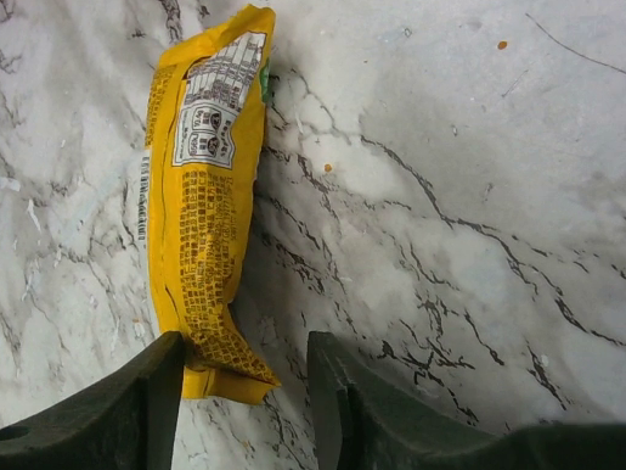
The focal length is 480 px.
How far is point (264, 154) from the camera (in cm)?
16.1
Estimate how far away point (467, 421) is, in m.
0.13
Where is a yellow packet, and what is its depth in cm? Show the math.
Position in the image: (203, 206)
Endpoints: (205, 31), (210, 396)
Apparent size = √((210 − 205)² + (396 − 31)²) = 365 px
Physical size ≈ 10.9 cm
Distance = focal length × physical size ÷ apparent size = 480 × 10.9 ÷ 365 = 14.3 cm
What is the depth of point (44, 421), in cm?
8.0
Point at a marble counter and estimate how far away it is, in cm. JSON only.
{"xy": [485, 169], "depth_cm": 12.2}
